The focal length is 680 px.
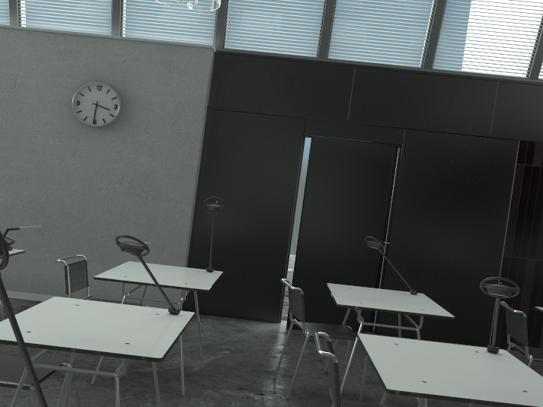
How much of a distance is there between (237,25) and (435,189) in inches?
95.8

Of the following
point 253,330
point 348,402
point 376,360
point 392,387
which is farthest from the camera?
point 253,330

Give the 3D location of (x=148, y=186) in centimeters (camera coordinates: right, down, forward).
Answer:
(-114, -16, 625)

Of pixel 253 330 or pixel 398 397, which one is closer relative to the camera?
pixel 398 397

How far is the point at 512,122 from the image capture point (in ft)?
21.0

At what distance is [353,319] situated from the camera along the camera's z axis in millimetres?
6492

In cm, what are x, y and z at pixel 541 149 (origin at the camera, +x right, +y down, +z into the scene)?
(253, -51, 640)

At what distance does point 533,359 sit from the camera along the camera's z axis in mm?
4250

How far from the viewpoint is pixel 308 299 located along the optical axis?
6310 millimetres

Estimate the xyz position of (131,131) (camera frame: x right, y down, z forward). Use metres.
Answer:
(-1.30, -0.66, 6.24)

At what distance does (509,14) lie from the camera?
6.24m

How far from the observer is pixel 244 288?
649 centimetres

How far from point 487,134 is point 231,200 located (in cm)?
249

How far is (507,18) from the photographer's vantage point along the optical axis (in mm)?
6223

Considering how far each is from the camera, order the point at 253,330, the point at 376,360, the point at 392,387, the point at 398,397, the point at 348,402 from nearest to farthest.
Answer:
the point at 392,387, the point at 376,360, the point at 348,402, the point at 398,397, the point at 253,330

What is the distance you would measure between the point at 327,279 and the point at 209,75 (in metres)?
2.21

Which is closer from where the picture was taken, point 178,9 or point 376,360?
point 376,360

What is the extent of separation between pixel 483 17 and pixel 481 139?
1.12m

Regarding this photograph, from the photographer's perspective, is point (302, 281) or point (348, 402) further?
point (302, 281)

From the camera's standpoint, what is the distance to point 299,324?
442 centimetres

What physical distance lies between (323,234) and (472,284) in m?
1.51

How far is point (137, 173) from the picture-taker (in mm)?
6246

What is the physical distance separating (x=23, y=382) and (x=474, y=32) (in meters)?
5.24
